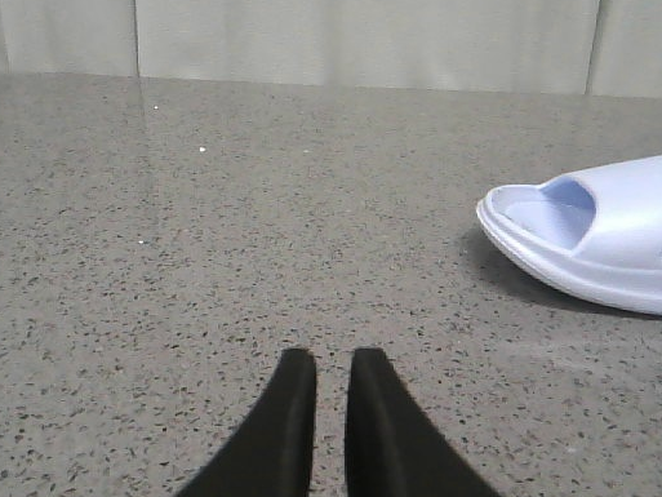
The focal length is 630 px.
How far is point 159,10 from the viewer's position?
0.575 metres

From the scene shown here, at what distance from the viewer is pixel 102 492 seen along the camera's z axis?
192 millimetres

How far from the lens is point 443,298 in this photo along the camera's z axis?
0.951ft

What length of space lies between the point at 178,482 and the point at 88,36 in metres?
0.507

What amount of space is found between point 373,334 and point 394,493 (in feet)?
0.627

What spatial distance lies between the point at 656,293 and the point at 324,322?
5.64 inches

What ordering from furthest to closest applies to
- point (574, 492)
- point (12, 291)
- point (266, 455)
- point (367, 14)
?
point (367, 14), point (12, 291), point (574, 492), point (266, 455)

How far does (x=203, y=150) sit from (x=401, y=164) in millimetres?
139

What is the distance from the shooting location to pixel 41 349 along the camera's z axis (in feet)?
0.810

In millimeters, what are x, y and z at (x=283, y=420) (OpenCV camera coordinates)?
(-6, 23, 87)

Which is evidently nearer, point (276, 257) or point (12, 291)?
point (12, 291)

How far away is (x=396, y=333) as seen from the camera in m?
0.265

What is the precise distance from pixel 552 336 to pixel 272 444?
213 mm

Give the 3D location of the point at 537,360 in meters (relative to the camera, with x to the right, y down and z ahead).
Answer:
(0.081, 0.044, 0.254)

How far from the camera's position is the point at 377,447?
0.083 metres

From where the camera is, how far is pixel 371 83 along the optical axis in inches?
24.50

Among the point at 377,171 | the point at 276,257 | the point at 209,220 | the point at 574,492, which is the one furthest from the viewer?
the point at 377,171

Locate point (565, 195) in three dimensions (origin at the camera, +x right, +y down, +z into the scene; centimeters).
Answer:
(12.2, -2.8, 33.0)

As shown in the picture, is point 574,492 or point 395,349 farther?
point 395,349

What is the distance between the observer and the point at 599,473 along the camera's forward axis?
0.206 meters

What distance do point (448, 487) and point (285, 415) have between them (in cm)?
2.5

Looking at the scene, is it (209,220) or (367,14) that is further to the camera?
(367,14)

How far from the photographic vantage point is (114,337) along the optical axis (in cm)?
25.5
